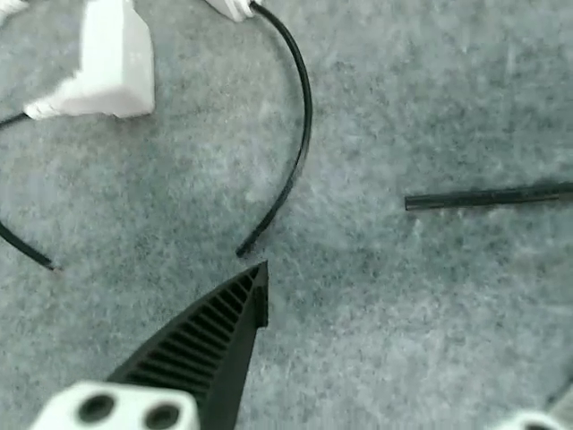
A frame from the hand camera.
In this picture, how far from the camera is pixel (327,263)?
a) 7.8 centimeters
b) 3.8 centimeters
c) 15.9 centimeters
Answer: c) 15.9 centimeters
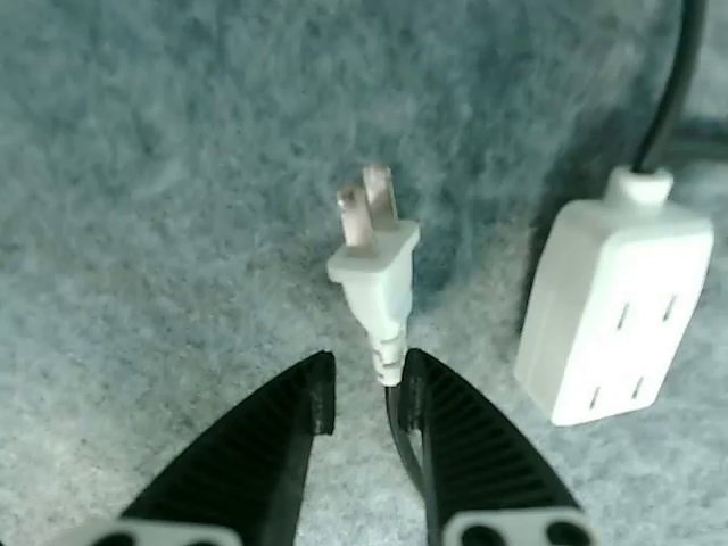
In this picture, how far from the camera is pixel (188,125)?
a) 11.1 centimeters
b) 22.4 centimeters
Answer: a) 11.1 centimeters
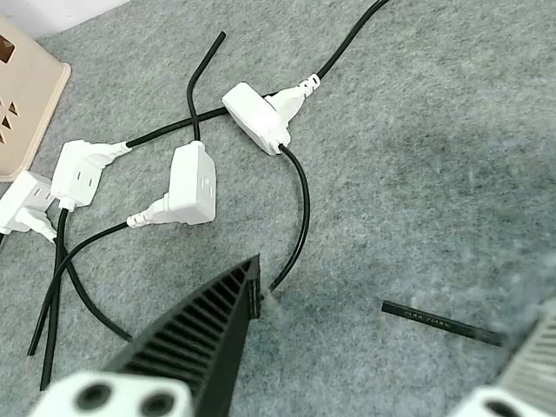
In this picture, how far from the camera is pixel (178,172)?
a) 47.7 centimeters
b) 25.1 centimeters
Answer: b) 25.1 centimeters
